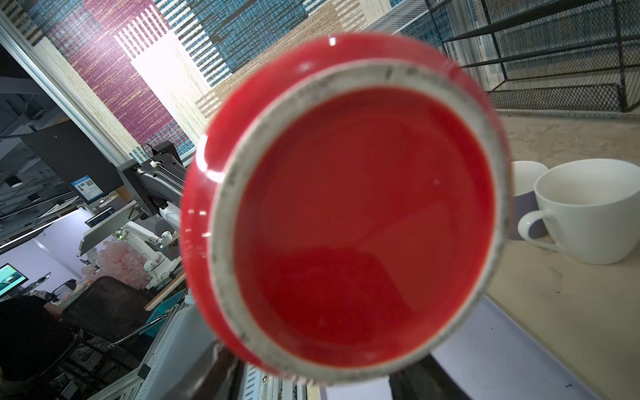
Which vertical line of a 3x3 composition grid lies closer to the mug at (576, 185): right or left?
right
Is the handle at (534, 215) more or less of a hazard to an arm working on the left side of the view than to one on the right?
less
